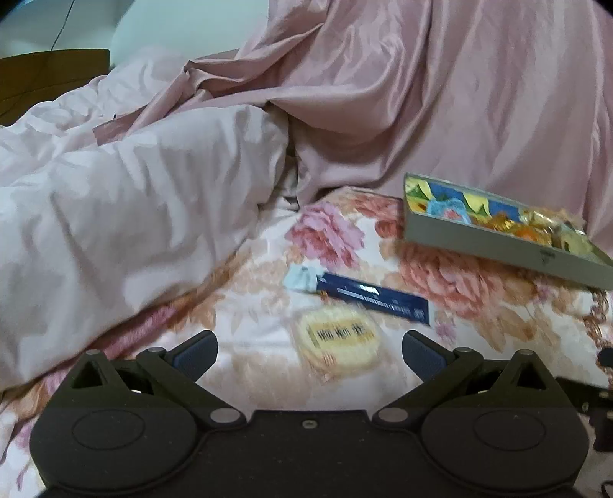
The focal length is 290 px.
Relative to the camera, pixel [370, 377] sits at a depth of 21.5 centimeters.
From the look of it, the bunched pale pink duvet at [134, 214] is 19.3 centimeters from the camera.
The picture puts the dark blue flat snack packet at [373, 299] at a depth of 30.1 centimeters.
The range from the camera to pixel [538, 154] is 45.6 centimeters.
